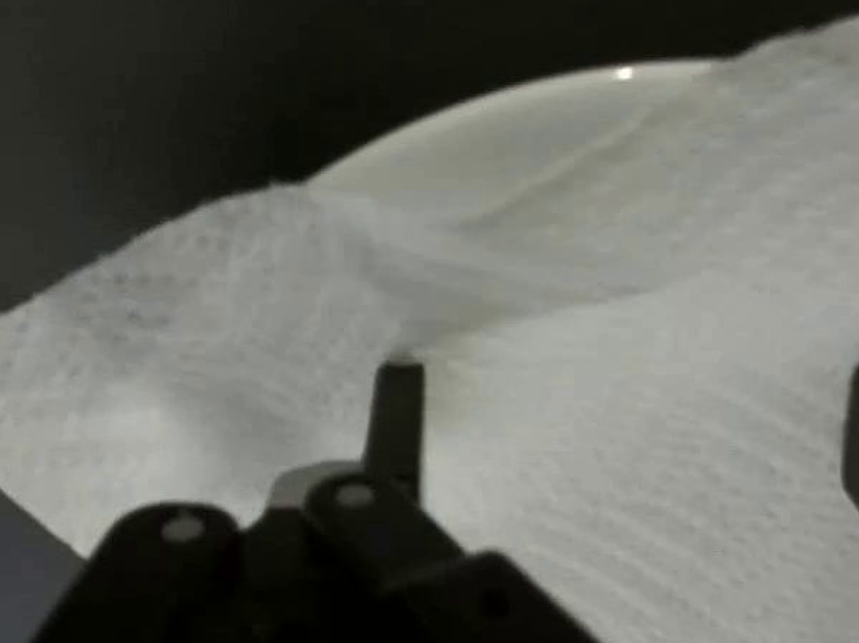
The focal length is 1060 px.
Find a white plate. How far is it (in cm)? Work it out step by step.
Location: (458, 154)
Opposite edges: (496, 91), (534, 170)
Size in pixels = sqrt((534 - 496)**2 + (170 - 91)**2) = 88 px
Physical size ~ 1.2 cm
Distance from the camera = focal length * physical size / size in pixels = 1060 * 1.2 / 88 = 14.5 cm
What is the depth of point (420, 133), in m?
0.135
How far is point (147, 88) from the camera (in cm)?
14.1
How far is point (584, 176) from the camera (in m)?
0.138
